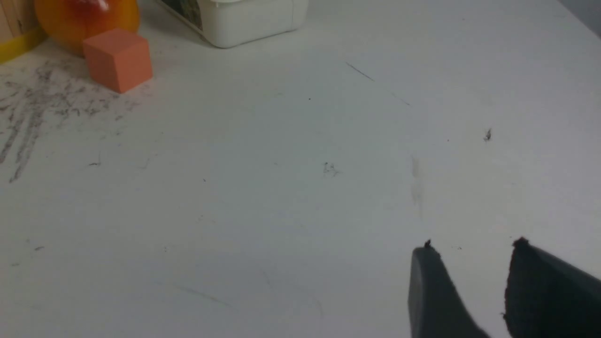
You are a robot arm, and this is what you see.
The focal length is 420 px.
Input: the depth at pixel [66, 318]?
Output: Approx. 21.4 centimeters.
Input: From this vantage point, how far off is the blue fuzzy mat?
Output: This image doesn't seem to have a blue fuzzy mat in it.
Input: Verify: pixel [335, 170] has smaller depth from the camera than pixel [236, 32].
Output: Yes.
